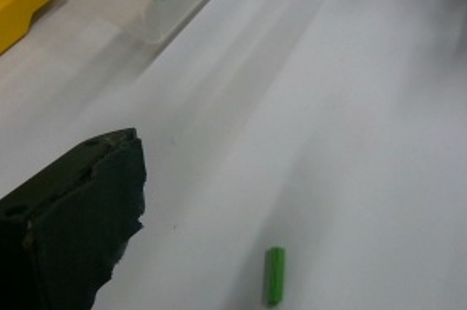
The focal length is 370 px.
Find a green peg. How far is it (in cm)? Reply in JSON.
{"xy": [275, 275], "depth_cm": 16.8}
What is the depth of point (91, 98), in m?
0.195
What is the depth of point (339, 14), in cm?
26.3
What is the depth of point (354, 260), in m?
0.184
